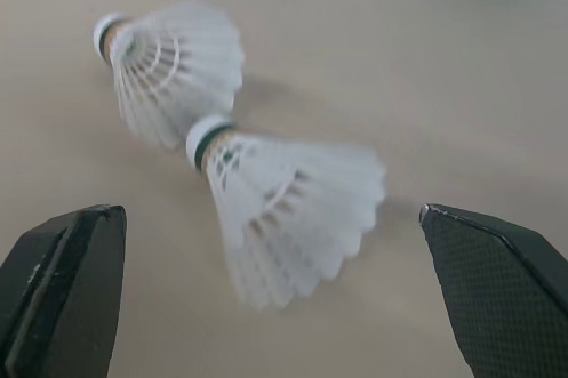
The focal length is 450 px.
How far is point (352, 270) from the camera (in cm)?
16.0
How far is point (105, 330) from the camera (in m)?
0.080
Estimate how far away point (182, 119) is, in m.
0.202
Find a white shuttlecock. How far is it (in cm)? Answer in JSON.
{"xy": [176, 58], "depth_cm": 20.8}
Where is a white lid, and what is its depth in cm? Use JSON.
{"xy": [209, 123], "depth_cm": 19.6}
